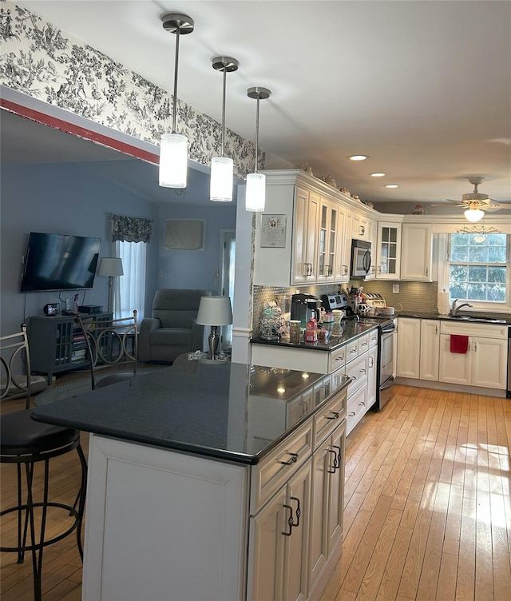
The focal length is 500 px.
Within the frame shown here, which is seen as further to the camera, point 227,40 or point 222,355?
point 222,355

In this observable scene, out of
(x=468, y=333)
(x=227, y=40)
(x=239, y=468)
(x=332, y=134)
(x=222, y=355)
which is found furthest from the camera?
(x=468, y=333)

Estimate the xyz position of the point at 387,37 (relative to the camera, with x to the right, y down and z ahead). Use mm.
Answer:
(557, -1106, 2117)

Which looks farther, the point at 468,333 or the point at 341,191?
the point at 468,333

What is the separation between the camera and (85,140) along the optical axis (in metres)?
2.54

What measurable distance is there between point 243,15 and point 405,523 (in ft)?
9.25

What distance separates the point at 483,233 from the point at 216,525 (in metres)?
6.18

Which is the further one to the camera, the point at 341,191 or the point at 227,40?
the point at 341,191

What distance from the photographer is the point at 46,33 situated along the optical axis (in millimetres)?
2113

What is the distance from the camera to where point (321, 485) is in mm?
2252

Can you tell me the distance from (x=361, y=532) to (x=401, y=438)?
1.81 m

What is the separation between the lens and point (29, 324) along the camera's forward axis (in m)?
2.39

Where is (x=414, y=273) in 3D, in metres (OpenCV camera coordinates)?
(2.15, -0.36, 6.78)

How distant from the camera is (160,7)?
196 centimetres

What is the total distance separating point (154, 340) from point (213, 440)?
1940 millimetres

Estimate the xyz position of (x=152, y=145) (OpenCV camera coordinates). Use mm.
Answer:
(-574, -864, 2807)

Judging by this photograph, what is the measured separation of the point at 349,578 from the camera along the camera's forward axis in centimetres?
245

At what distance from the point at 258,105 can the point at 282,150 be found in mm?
1264

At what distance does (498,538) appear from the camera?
2859mm

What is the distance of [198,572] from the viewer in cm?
164

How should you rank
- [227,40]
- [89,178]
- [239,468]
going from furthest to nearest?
1. [89,178]
2. [227,40]
3. [239,468]

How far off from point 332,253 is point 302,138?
56.1 inches

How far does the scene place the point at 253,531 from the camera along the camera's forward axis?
1.60 metres
